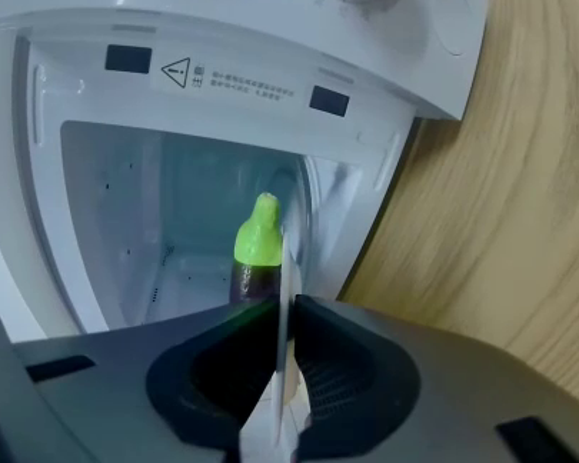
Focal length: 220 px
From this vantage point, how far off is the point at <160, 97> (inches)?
3.1 in
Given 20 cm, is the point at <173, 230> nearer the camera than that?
no
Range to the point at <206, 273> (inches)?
15.9 in
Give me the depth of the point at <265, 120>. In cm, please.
9.9 cm
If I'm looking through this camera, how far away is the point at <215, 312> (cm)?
8.7 cm
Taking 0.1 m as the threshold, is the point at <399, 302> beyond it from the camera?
yes
